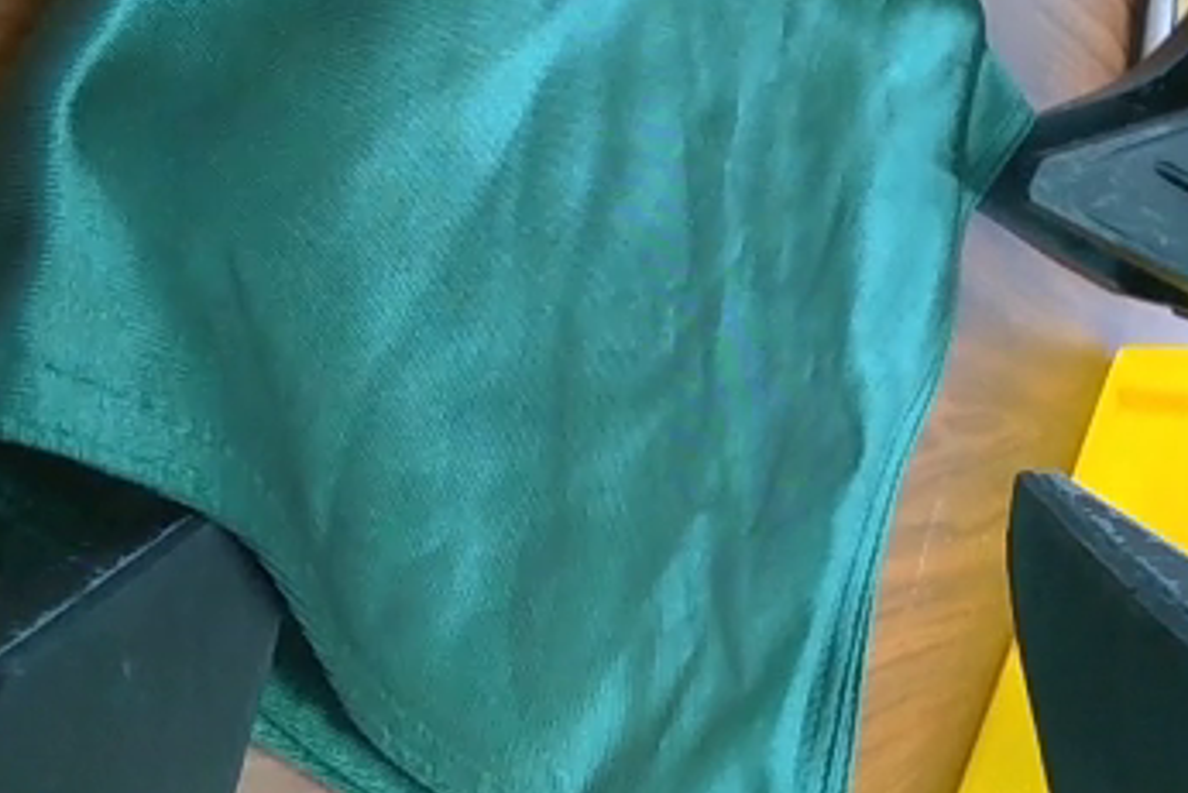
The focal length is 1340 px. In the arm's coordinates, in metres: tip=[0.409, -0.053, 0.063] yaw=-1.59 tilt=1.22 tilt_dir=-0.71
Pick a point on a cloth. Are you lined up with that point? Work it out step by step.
Cloth: pixel (458, 207)
Spot straight below the gripper: (314, 459)
Gap right in the picture ≈ 0.029 m
Gap up in the picture ≈ 0.034 m
Picture right, in the arm's axes = (cos(yaw), sin(yaw)) = (cos(-1.59), sin(-1.59)) = (-0.019, -1.000)
Picture up, in the arm's axes = (-sin(yaw), cos(yaw)) = (1.000, -0.019)
Move = gap right × picture right + gap up × picture up = 0.029 × (-0.019, -1.000) + 0.034 × (1.000, -0.019) = (0.033, -0.030) m
New position = tip + move = (0.409, -0.053) + (0.033, -0.030) = (0.442, -0.083) m
Distance to move = √(0.033² + (-0.030)²) = 0.045 m
Lined up (within 0.02 m)? 0.045 ≥ 0.02, so no
